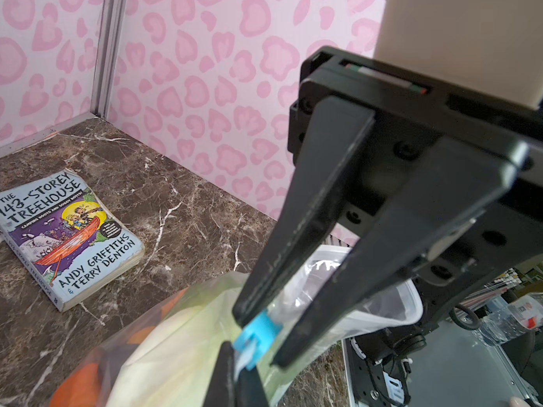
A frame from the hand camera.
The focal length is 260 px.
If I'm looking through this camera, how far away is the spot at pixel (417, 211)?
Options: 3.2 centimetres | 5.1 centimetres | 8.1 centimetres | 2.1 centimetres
8.1 centimetres
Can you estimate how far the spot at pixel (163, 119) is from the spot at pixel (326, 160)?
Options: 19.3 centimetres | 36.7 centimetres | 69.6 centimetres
69.6 centimetres
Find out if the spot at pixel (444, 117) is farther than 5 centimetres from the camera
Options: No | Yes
Yes
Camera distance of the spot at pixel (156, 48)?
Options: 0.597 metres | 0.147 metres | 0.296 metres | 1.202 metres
0.597 metres
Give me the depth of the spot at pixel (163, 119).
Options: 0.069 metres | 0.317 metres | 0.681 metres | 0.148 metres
0.681 metres
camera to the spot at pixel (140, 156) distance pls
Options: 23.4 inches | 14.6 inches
23.4 inches
